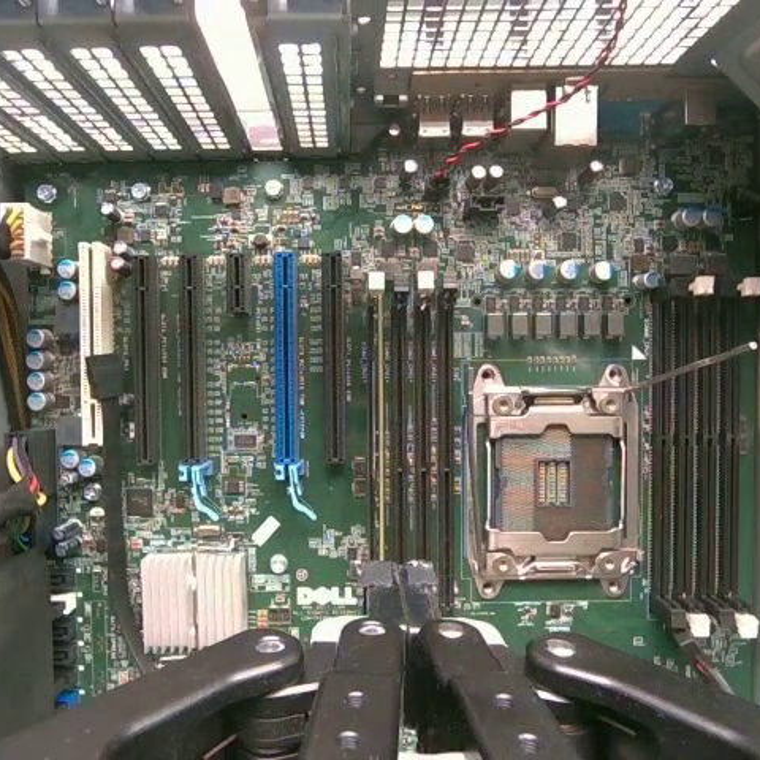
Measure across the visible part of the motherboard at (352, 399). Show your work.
Physical size ≈ 31.9 cm
Opposite edges: (30, 399), (754, 399)
Apparent size = 754 - 30 = 724 px
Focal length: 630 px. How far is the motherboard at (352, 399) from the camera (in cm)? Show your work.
Depth = focal length · physical size / apparent size = 630 · 31.9 / 724 = 27.8 cm
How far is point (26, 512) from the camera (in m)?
0.226
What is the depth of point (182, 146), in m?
0.258
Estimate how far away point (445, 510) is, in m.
0.275
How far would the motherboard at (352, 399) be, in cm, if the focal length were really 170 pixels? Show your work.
Depth = focal length · physical size / apparent size = 170 · 31.9 / 724 = 7.5 cm
